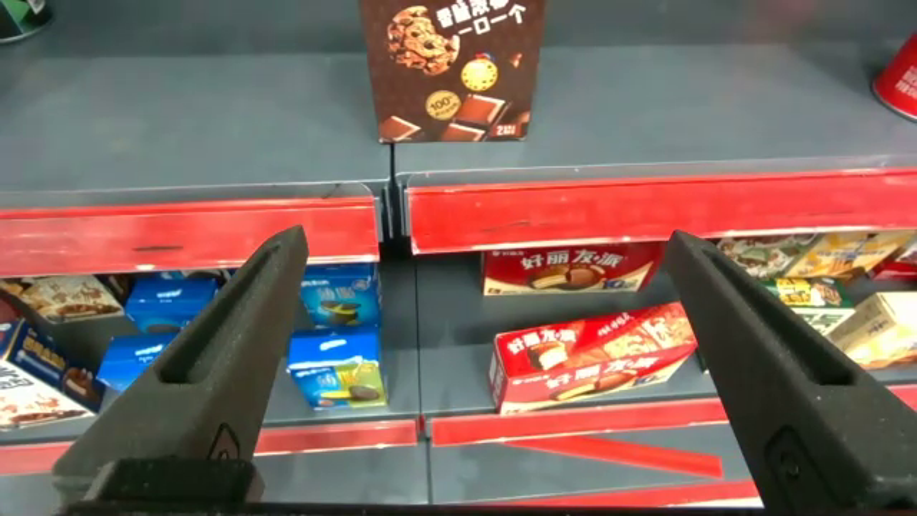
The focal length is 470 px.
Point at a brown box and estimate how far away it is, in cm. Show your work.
Location: (452, 65)
Endpoints: (370, 71), (536, 71)
Apparent span = 536 - 370 = 166 px
Real span ~ 9.6 cm
Depth = focal length * real span / apparent span = 470 * 9.6 / 166 = 27.2 cm
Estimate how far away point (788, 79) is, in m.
0.362
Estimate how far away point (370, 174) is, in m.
0.285
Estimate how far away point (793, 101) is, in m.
0.346
